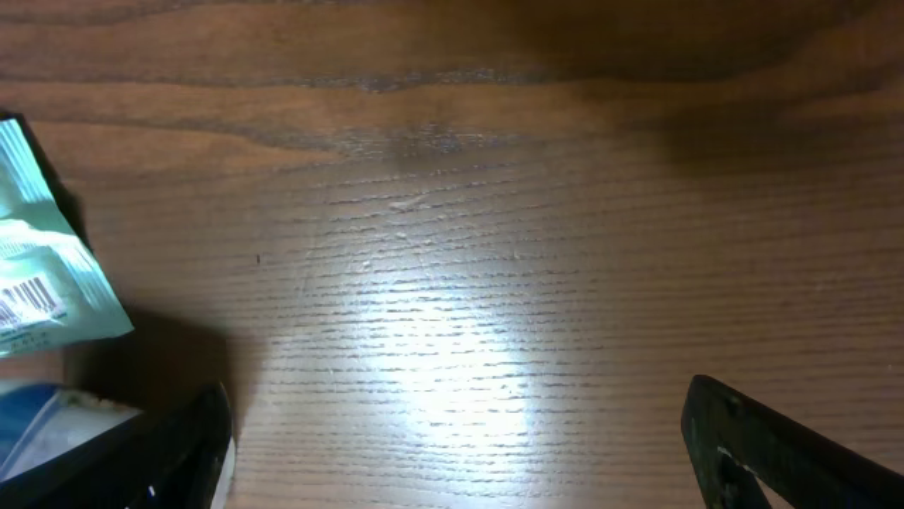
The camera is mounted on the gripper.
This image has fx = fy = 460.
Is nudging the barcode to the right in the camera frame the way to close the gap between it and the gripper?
Yes.
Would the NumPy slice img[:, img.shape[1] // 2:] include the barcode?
No.
